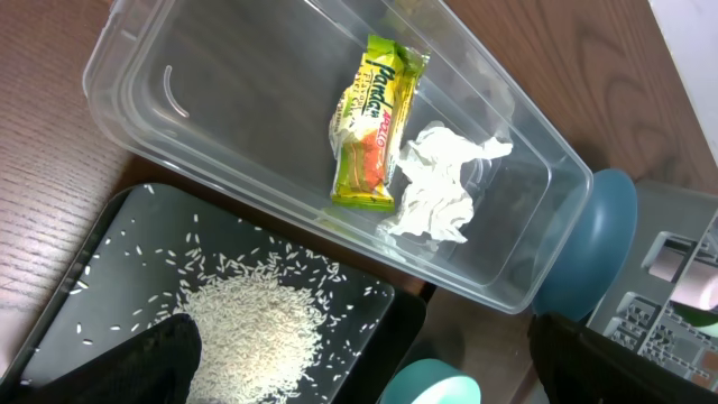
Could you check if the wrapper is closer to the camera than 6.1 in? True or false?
False
